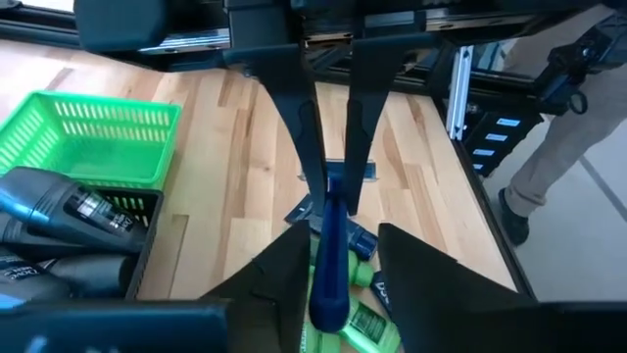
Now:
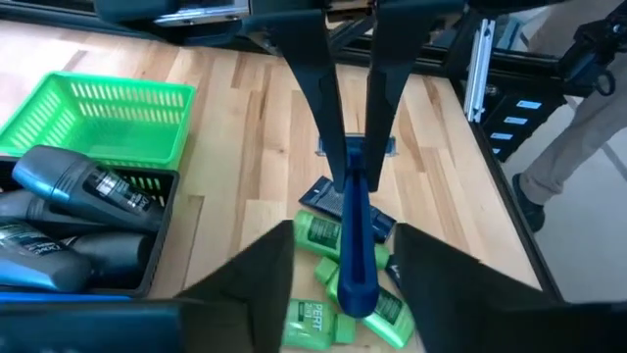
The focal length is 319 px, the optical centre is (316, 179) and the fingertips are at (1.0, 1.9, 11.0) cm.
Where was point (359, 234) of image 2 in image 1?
[335, 252]
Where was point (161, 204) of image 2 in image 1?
[144, 224]
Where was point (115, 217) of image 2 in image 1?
[96, 238]
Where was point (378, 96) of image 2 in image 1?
[355, 124]
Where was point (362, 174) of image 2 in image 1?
[342, 197]
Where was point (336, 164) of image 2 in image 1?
[315, 190]
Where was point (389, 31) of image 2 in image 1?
[364, 64]
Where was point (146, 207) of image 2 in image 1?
[129, 227]
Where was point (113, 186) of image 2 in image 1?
[95, 207]
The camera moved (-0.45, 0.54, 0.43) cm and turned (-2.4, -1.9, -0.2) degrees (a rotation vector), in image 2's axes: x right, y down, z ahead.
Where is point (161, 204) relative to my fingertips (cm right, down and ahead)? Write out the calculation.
Match in image 1: (144, 224)
Lens distortion: small
Without the rotation = (144, 224) rotated by (2.4, 1.9, 0.2) degrees = (158, 209)
Disparity in y = 209 − 204 = 5 px, too small to triangulate
Depth ≈ 30.3 cm
Right of the camera ≈ -14.9 cm
Down from the camera ≈ 2.4 cm
From the fingertips = (right, down, depth) − fingertips = (-14.9, 2.4, 30.3) − (1.0, 1.9, 11.0) = (-15.9, 0.5, 19.3) cm
Between the fingers? no
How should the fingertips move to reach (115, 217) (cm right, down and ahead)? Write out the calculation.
Match in image 1: (96, 238)
Lens distortion: small
Without the rotation = (96, 238) rotated by (2.4, 1.9, 0.2) degrees = (112, 222)
Disparity in y = 222 − 217 = 5 px, too small to triangulate
Depth ≈ 25.2 cm
Right of the camera ≈ -16.1 cm
Down from the camera ≈ 3.0 cm
From the fingertips = (right, down, depth) − fingertips = (-16.1, 3.0, 25.2) − (1.0, 1.9, 11.0) = (-17.1, 1.1, 14.2) cm
Between the fingers? no
